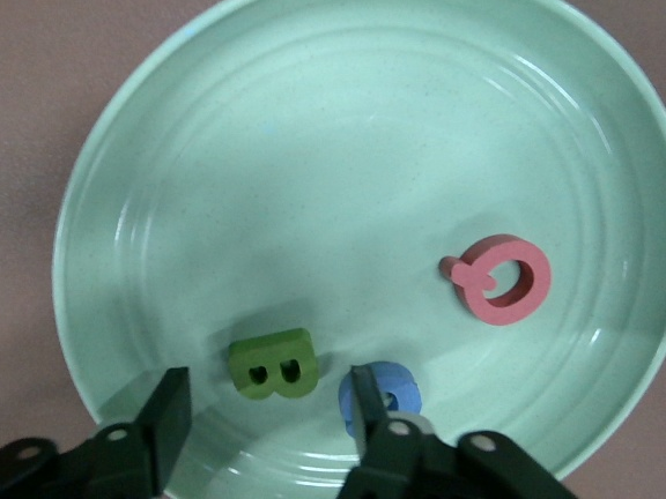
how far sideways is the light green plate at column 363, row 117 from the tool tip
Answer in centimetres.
Right by 3.2 centimeters

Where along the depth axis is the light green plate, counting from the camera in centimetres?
Around 14.3 centimeters

